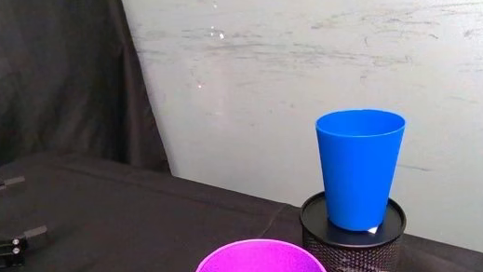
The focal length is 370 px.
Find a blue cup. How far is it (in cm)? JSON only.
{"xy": [358, 140], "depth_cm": 24.4}
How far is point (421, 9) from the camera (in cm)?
54.2
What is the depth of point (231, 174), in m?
0.945
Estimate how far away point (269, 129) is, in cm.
81.2
